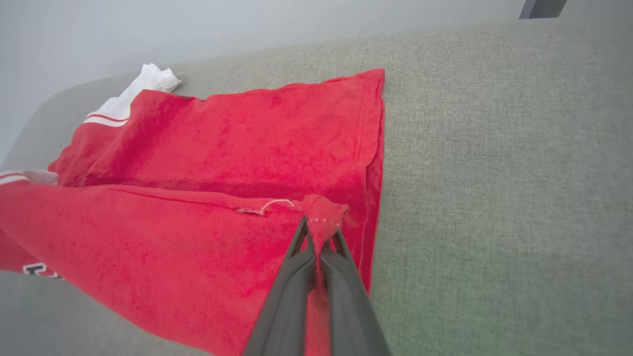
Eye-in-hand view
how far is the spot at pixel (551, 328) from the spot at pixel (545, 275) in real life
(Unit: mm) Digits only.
26

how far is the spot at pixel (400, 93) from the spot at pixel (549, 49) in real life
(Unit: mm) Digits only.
117

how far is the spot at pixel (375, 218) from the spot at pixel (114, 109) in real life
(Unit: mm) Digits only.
370

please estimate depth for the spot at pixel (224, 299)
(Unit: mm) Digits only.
160

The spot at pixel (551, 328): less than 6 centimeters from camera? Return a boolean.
False

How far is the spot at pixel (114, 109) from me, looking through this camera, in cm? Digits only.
31.8

